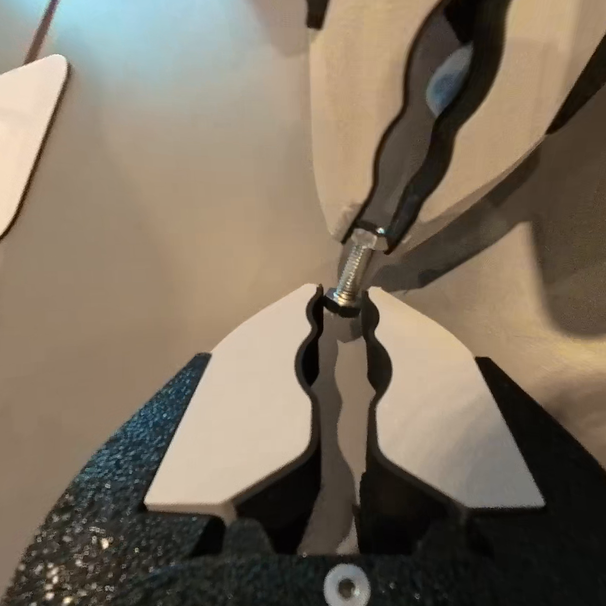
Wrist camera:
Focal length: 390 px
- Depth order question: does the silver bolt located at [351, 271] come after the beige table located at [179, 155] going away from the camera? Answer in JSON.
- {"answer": false}
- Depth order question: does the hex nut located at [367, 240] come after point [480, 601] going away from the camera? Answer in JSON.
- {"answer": true}
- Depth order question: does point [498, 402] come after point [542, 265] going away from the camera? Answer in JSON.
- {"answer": false}
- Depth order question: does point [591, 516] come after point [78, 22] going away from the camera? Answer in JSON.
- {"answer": false}
